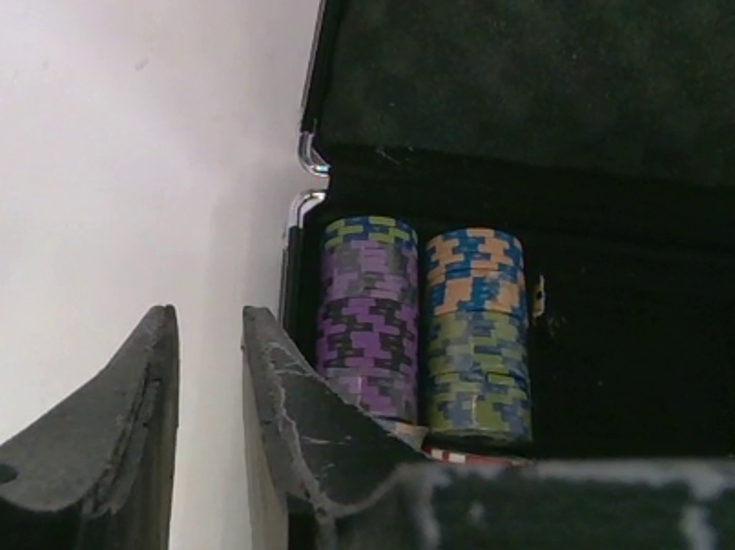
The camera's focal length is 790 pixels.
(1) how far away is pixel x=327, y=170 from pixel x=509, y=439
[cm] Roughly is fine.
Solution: They're about 12cm apart.
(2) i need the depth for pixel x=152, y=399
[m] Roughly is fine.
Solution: Approximately 0.10m.
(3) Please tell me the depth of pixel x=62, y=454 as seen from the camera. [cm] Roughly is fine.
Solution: It's about 8cm away.
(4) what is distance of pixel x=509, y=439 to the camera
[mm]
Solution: Estimated at 299mm.
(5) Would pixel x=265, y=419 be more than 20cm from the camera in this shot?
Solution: No
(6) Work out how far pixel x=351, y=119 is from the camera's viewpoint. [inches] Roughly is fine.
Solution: About 13in.
